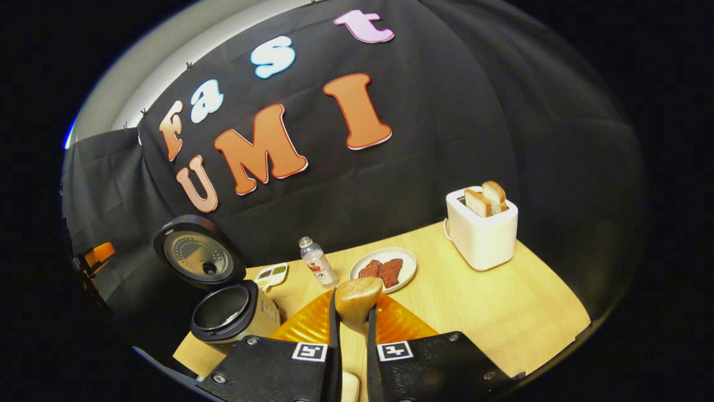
what depth is the wooden spoon at column 357, row 297 at
Options: 28 cm | 10 cm | 45 cm | 17 cm
10 cm

Camera-to-spot at pixel column 227, row 104 range?
Options: 61 cm | 36 cm | 104 cm
61 cm

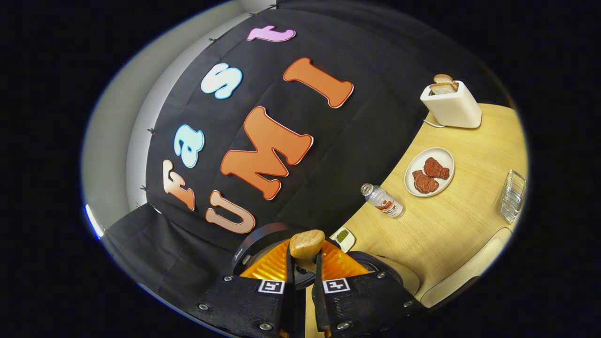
what depth is the small dish at column 344, row 236 at
Options: 17 cm | 32 cm | 9 cm | 61 cm
61 cm

Camera-to-open cooker at column 375, row 264 range?
Options: 21 cm | 45 cm
21 cm

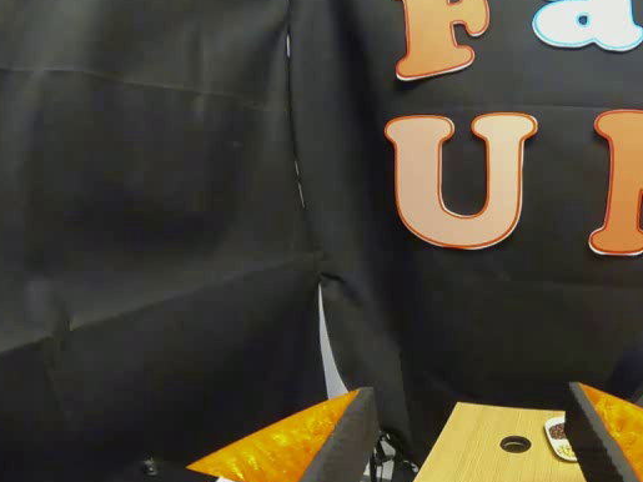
what depth is the spot at pixel column 481, row 145 at
Options: 324 cm | 35 cm | 155 cm | 74 cm
74 cm

Camera-to-spot at pixel column 197, row 421 range?
Options: 120 cm | 66 cm
66 cm

